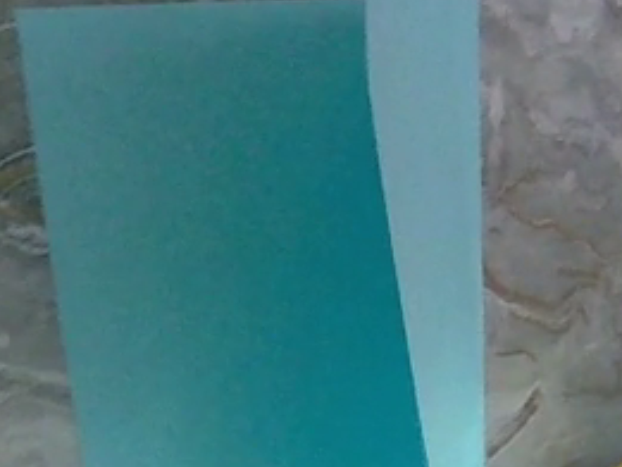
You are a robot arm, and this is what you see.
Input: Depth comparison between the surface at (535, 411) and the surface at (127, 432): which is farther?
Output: the surface at (535, 411)
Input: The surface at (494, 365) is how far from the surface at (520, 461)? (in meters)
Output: 0.029 m
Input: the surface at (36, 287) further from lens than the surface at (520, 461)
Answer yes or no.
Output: no
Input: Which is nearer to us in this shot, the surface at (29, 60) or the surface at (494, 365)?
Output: the surface at (29, 60)
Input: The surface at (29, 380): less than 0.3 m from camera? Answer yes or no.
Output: yes
